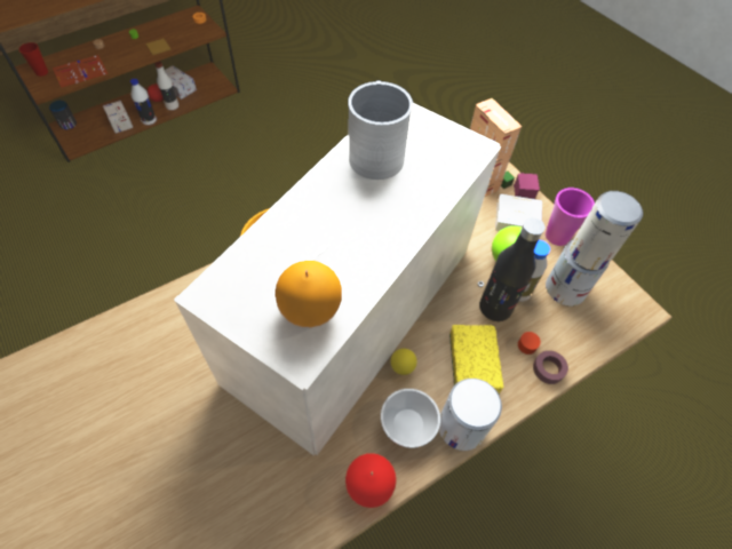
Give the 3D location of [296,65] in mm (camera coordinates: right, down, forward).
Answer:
(-355, -1071, 2759)

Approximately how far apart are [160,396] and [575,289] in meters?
0.70

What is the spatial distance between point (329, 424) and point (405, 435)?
0.13m

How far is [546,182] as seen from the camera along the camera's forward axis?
2.37 meters

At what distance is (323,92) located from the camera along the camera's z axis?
265.3 centimetres

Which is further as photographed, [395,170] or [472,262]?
[472,262]

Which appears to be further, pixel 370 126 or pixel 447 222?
pixel 447 222

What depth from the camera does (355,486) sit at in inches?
28.65

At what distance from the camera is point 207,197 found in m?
2.26

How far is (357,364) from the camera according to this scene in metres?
0.72

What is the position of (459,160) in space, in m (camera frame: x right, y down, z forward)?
(0.135, -0.165, 0.780)

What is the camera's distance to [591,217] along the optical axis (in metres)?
0.81

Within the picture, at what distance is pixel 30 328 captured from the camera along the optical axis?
6.223 feet

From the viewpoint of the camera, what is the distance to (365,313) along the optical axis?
0.64 metres

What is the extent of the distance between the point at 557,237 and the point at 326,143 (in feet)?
5.34

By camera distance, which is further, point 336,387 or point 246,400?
point 246,400

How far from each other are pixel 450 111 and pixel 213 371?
212.6cm
